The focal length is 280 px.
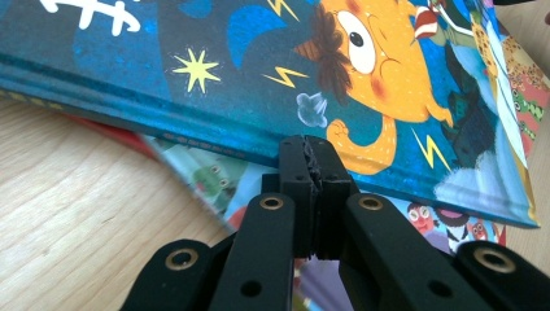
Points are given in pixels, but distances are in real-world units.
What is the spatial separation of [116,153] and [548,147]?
1.043 ft

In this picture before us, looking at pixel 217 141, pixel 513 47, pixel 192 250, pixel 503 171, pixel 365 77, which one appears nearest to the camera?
pixel 192 250

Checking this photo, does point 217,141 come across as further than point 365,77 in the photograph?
No

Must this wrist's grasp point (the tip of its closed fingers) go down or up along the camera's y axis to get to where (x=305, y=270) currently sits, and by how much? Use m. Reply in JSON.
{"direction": "down", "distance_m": 0.041}

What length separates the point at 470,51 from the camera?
7.06 inches

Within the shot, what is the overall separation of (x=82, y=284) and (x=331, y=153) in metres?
0.095

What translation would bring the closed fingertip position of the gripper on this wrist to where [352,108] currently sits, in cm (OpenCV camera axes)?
(2.3, -2.2, 0.8)

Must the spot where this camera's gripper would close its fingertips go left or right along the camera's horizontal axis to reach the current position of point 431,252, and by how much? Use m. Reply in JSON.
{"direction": "right", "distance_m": 0.022}

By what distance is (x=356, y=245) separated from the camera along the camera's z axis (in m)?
0.073

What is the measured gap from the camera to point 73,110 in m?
0.081

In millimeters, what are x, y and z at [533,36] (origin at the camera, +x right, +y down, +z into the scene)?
(262, -120, 283)

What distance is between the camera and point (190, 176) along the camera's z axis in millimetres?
100

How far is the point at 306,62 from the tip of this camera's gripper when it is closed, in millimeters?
40

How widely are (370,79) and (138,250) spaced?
0.128 meters

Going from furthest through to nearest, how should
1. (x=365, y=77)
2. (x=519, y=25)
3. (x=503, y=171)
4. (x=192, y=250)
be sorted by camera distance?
(x=519, y=25) → (x=503, y=171) → (x=365, y=77) → (x=192, y=250)

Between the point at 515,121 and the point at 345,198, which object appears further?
the point at 515,121

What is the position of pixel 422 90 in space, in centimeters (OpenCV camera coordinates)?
(8.0, -3.6, 15.3)

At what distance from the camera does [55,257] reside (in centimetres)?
9.5

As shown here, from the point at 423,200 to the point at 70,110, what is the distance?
0.137 metres

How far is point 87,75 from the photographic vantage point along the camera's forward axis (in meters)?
0.081

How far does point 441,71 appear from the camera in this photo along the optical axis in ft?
0.536

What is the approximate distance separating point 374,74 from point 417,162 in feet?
0.161

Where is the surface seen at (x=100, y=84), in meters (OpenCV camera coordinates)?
(-0.051, -0.021, 0.082)

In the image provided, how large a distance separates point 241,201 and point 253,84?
0.041 meters

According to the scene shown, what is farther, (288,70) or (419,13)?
(419,13)

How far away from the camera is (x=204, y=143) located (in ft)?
0.295

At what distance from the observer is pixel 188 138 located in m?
0.088
